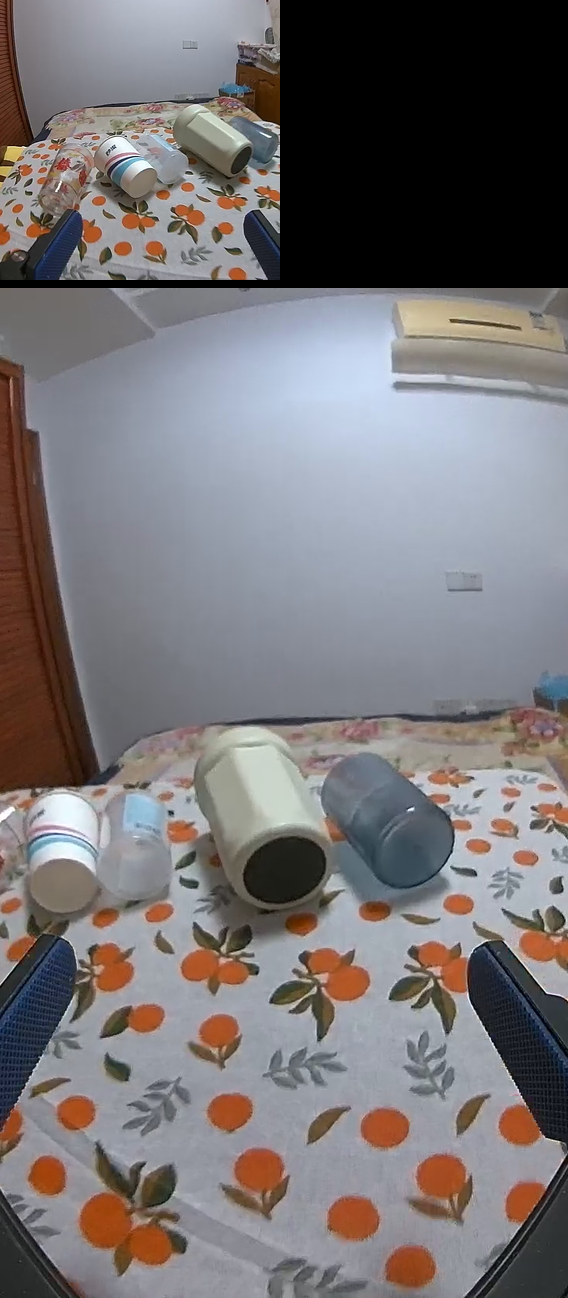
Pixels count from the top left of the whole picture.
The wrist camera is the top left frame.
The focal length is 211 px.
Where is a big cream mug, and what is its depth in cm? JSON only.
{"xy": [212, 140], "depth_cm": 33.1}
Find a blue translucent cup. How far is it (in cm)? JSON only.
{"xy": [259, 138], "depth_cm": 36.0}
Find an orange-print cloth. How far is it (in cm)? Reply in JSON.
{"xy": [152, 254], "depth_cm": 21.9}
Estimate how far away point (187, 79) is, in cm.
223.0
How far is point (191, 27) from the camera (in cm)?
192.6
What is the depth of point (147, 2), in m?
1.700
